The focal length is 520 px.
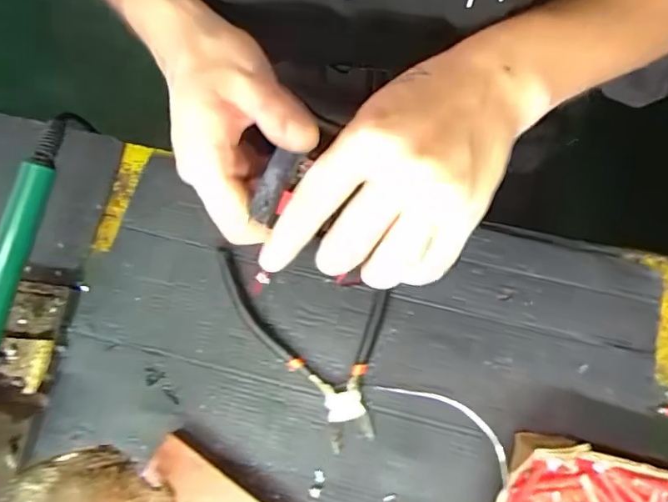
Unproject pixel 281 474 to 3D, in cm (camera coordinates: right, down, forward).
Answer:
(-3.4, 14.9, 36.6)

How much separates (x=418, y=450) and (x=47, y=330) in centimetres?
27.5

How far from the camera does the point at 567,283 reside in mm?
389

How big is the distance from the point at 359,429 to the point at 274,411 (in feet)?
0.199

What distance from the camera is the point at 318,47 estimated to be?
14.87 inches

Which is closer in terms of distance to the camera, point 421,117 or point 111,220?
point 421,117

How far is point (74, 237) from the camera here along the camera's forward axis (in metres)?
0.409

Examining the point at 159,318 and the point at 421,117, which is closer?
the point at 421,117

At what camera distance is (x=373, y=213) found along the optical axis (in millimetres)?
247

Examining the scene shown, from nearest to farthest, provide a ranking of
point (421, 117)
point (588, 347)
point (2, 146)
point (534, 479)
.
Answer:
point (421, 117), point (534, 479), point (588, 347), point (2, 146)

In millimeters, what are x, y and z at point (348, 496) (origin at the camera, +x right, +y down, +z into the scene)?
(11, 162, 364)

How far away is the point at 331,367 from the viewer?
1.239ft

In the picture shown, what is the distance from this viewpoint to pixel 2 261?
327mm

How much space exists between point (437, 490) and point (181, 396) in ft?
0.615

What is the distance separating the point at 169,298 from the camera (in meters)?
0.397

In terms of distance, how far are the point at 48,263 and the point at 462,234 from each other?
0.313 meters

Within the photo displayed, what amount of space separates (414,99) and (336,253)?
85 mm

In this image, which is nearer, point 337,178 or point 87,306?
point 337,178

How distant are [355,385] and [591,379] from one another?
16.8 cm

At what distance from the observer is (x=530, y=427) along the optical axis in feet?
1.191

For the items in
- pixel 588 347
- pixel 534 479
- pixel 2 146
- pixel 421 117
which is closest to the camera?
pixel 421 117

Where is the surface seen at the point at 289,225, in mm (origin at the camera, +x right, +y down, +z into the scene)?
(-22, -14, 262)

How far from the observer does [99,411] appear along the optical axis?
37.5 centimetres
